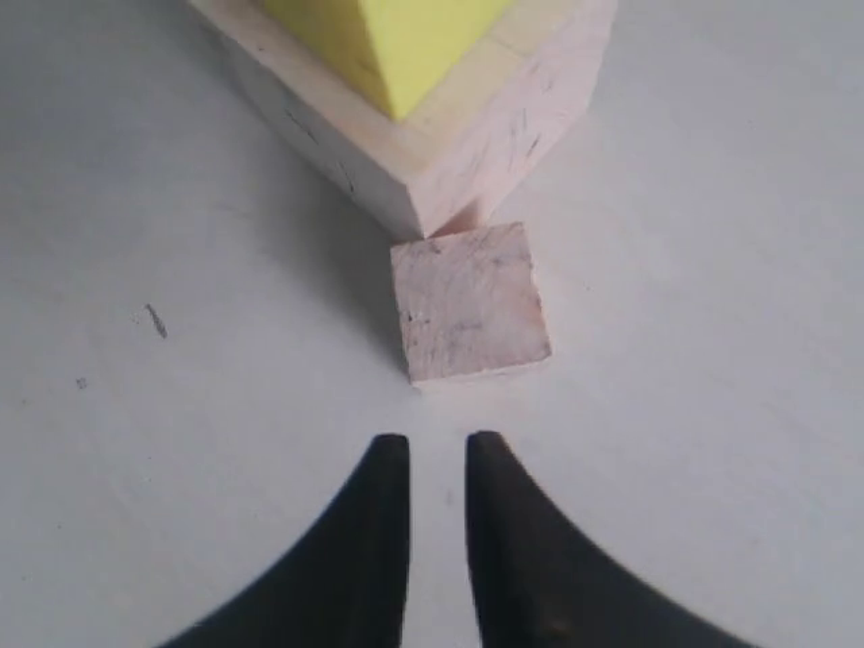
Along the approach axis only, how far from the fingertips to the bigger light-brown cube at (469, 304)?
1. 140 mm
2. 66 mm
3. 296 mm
2
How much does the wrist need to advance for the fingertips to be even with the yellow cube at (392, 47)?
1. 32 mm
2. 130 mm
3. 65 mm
1
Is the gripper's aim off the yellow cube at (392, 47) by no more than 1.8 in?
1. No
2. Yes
1
